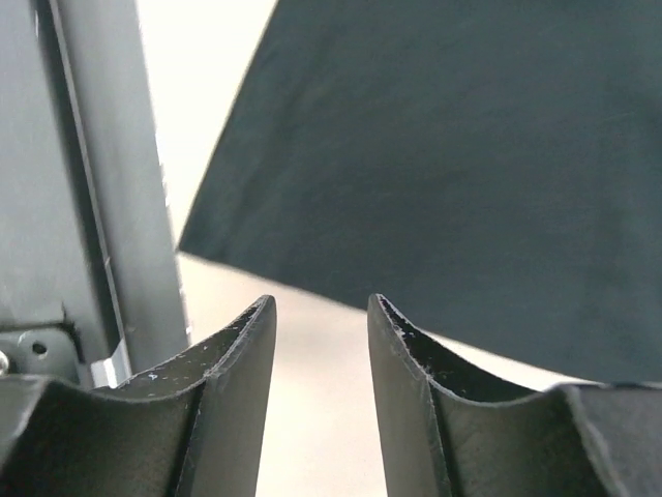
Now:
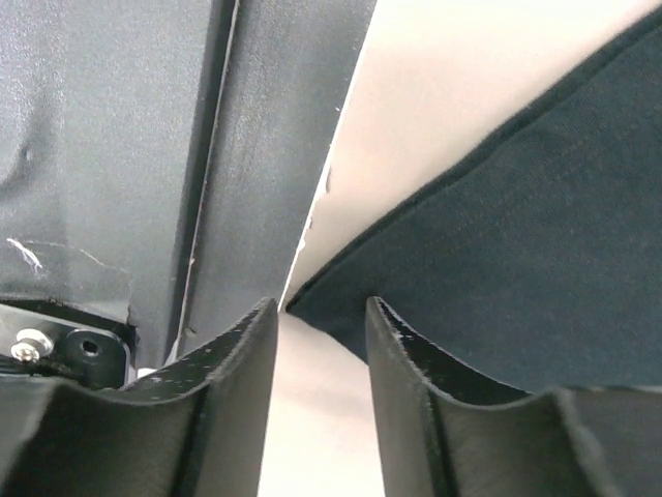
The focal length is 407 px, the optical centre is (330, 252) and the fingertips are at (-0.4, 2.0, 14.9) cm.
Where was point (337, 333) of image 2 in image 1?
[219, 255]
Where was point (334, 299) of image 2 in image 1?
[207, 224]
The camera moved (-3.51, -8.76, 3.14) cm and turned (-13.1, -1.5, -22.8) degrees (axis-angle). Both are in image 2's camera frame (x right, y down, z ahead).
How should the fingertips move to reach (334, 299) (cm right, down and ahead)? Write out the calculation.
Same point in image 1: (207, 224)
Lens distortion: small
With the camera's turn undone = (207, 224) rotated by (13.1, 1.5, 22.8) degrees = (252, 84)
Disparity in y = 84 - 299 = -215 px
Pixels from centre = 84 - 252 = -168 px
Depth = (focal length × move down - pixels from centre × move ahead) / disparity = (407 × (-8.76) - (-168) × 3.14) / (-215) = (-3565.32 - (-527.52)) / (-215) = -3037.8 / (-215) = 14.1 cm
Right of the camera = (x - centre x) × depth / focal length = (334 - 330) × 14.1 / 407 = 0.1 cm
Down from the camera = (y - centre y) × depth / focal length = (299 - 252) × 14.1 / 407 = 1.6 cm
Offset = (right, down, depth) - fingertips = (0.1, 1.6, 14.1) - (-0.4, 2.0, 14.9) = (0.5, -0.4, -0.8) cm
Is that point where the fingertips would close? yes
